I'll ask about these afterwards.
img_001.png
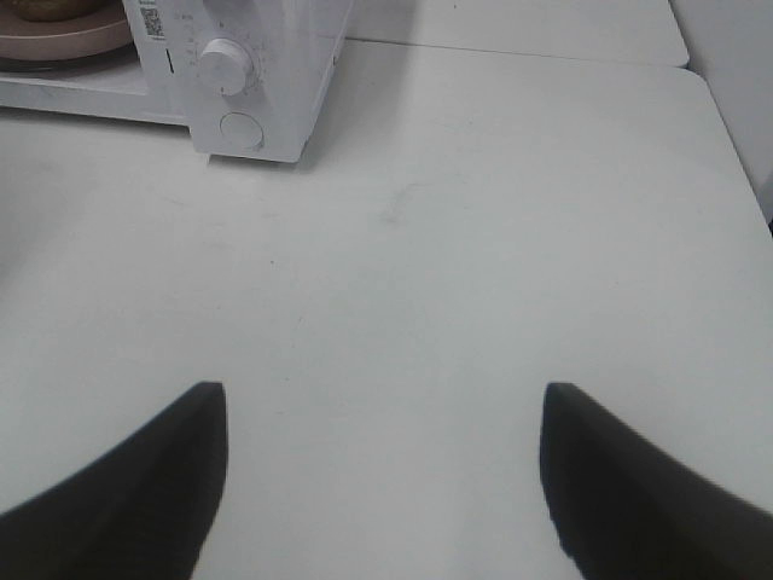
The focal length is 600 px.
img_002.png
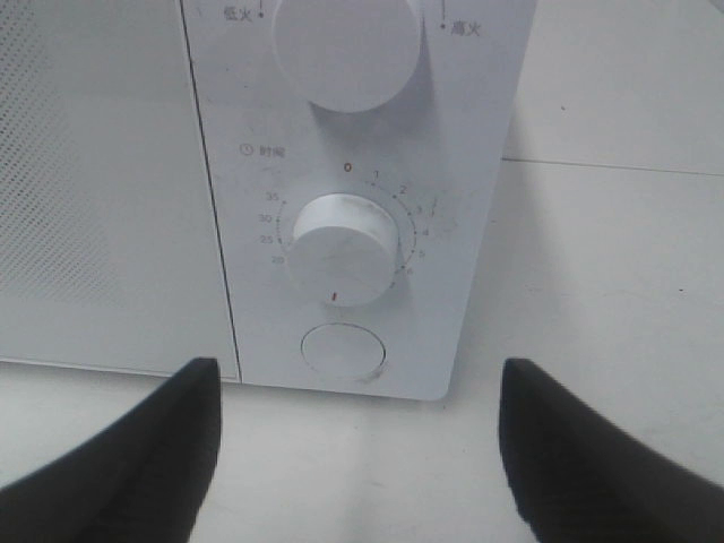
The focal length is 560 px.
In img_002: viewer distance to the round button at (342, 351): 23.8 cm
